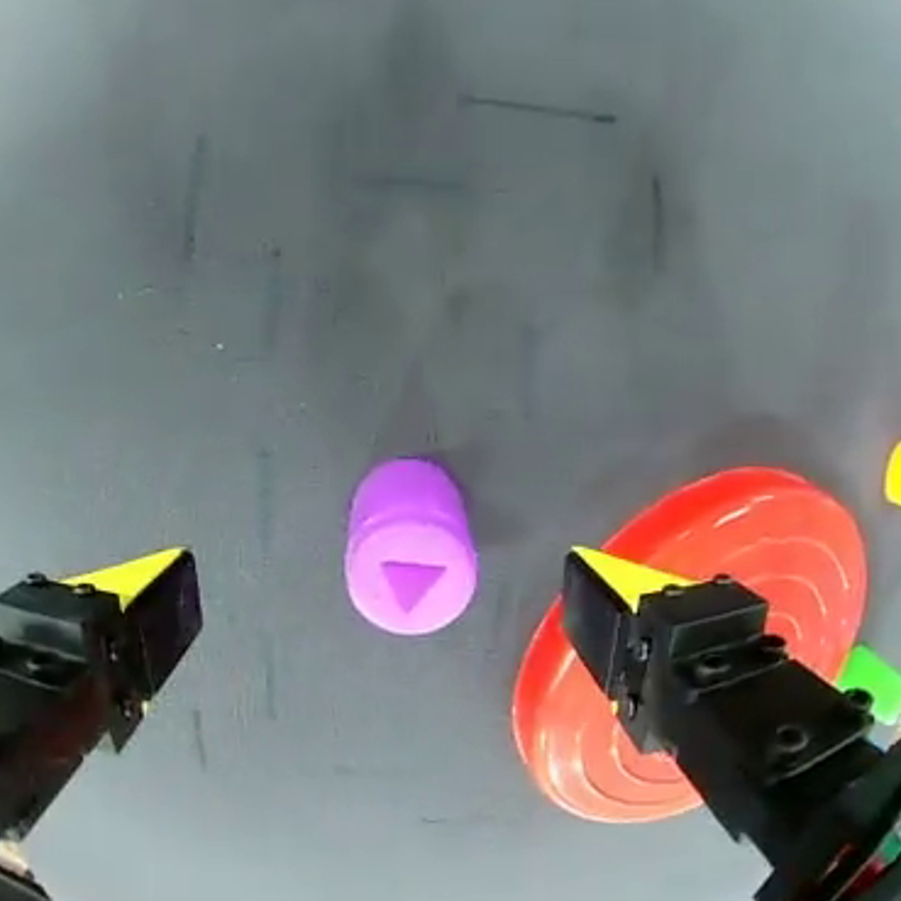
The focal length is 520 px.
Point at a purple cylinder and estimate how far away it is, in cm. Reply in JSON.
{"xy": [411, 545], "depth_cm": 10.6}
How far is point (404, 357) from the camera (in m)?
0.158
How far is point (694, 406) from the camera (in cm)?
15.6
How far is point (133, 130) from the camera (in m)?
0.156
